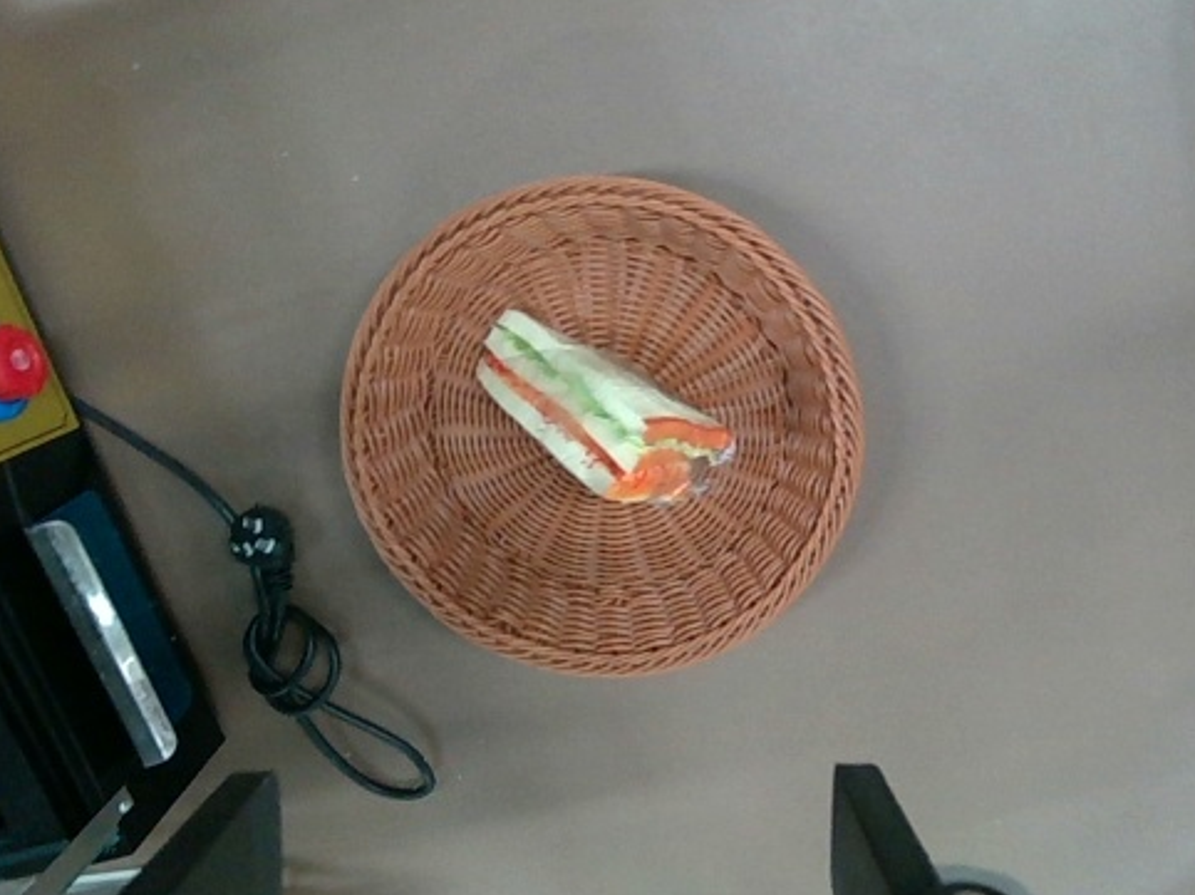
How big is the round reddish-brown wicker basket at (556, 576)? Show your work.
True size: about 29.1 cm
Edge pixels: (343, 426), (861, 426)
Size in pixels = 861 - 343 = 518 px
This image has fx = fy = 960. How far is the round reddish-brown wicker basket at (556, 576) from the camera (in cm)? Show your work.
Depth = focal length * true size / size in pixels = 960 * 29.1 / 518 = 53.9 cm
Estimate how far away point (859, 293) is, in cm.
57.4
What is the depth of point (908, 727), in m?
0.630
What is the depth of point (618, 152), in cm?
56.1
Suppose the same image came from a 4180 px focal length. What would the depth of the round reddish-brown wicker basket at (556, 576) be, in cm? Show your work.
Depth = focal length * true size / size in pixels = 4180 * 29.1 / 518 = 234.8 cm
